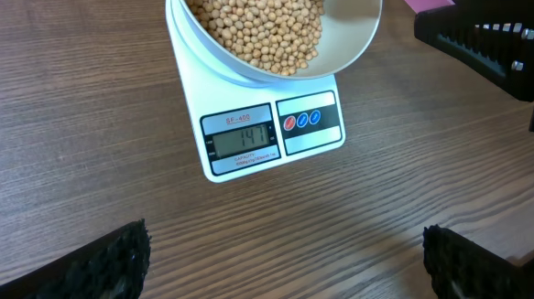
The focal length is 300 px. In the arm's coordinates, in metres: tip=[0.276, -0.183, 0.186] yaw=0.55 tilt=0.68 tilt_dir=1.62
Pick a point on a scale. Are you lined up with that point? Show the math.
Scale: pixel (266, 124)
Spot straight below the gripper: (216, 196)
Error right in the picture ≈ 0.042 m
Error up in the picture ≈ 0.068 m
Picture right, in the arm's axes = (cos(yaw), sin(yaw)) = (cos(0.55), sin(0.55)) = (0.853, 0.523)
Picture up, in the arm's axes = (-sin(yaw), cos(yaw)) = (-0.523, 0.853)
Move = error right × picture right + error up × picture up = 0.042 × (0.853, 0.523) + 0.068 × (-0.523, 0.853) = (0.000, 0.080) m
Goal = tip + move = (0.276, -0.183) + (0.000, 0.080) = (0.276, -0.103) m
Distance to move = √(0.000² + 0.080²) = 0.080 m
Lined up (within 0.02 m)? 0.080 ≥ 0.02, so no
